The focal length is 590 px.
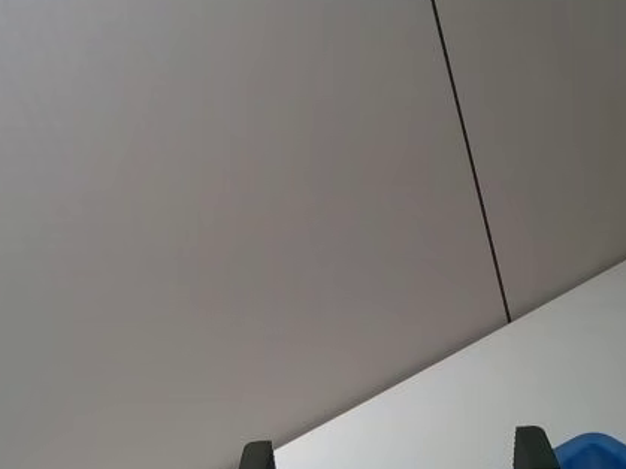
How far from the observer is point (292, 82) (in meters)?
0.525

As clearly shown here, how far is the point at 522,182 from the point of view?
623mm

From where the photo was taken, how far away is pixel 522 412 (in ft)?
1.597

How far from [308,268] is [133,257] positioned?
153 millimetres

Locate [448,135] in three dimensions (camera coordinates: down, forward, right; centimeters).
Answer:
(-9.9, 58.4, 13.6)

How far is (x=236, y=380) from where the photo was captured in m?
0.537

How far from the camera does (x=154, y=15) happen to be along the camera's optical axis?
48.1 cm

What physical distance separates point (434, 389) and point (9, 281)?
0.378 m

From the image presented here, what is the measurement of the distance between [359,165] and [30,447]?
364 mm

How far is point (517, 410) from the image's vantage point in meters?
0.493

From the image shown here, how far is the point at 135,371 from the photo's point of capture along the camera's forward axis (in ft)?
1.653

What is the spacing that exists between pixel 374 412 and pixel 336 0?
381mm

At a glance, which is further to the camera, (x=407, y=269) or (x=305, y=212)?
(x=407, y=269)

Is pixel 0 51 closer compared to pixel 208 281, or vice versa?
pixel 0 51

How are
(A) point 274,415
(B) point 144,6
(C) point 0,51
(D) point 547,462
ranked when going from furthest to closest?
(A) point 274,415 > (B) point 144,6 > (C) point 0,51 > (D) point 547,462

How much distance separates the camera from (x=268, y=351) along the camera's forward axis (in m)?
0.544

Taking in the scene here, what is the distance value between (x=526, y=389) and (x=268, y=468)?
411mm

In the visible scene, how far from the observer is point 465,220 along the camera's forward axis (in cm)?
60.3

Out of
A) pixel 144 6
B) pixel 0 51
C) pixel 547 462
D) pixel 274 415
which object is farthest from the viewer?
pixel 274 415

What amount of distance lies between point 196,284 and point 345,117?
0.202m

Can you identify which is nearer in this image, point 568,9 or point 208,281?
point 208,281

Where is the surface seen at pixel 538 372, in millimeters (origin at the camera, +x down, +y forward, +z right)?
(130, 535, 212)

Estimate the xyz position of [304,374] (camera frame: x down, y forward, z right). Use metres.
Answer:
(0.133, 0.560, -0.008)
